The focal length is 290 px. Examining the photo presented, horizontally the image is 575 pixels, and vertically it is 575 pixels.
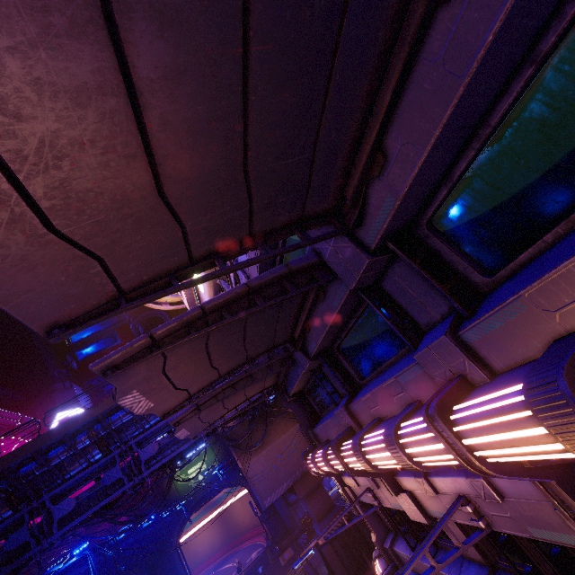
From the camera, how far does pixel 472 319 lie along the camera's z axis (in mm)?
3758

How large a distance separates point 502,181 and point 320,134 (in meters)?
2.18

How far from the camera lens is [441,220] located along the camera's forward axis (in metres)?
4.14

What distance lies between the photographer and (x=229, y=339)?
6.19 m

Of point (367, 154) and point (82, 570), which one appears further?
point (82, 570)

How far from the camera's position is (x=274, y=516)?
4562cm

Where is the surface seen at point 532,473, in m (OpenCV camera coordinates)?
(2.90, 2.19, 3.40)

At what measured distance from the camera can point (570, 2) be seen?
2277mm

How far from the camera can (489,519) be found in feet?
16.8

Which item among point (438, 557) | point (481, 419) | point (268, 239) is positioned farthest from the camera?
point (438, 557)

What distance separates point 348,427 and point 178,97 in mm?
8645

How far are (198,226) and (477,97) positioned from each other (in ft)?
10.2

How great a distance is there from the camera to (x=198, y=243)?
135 inches

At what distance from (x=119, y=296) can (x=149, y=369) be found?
2.21 metres

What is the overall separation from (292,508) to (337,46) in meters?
55.5

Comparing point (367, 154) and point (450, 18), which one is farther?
point (367, 154)

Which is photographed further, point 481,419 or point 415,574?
point 415,574

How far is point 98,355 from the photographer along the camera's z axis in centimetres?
6462

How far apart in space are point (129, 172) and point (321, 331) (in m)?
5.81

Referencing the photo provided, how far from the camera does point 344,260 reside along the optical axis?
5.02 meters

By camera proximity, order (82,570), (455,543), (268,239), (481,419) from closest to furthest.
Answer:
(481,419) < (268,239) < (455,543) < (82,570)

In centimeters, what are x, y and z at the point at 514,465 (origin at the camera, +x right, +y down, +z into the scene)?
(270, 212, 342)

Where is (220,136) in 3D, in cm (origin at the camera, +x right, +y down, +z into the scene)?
(-60, -135, 256)
